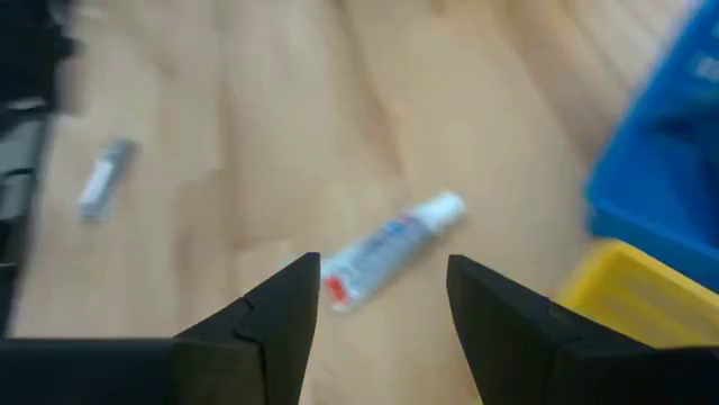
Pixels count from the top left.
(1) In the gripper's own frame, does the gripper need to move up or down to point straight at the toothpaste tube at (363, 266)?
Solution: Down.
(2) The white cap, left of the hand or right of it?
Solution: Right.
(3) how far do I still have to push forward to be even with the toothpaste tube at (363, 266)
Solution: 4.0 in.
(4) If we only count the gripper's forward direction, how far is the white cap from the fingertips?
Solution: 4.5 in.
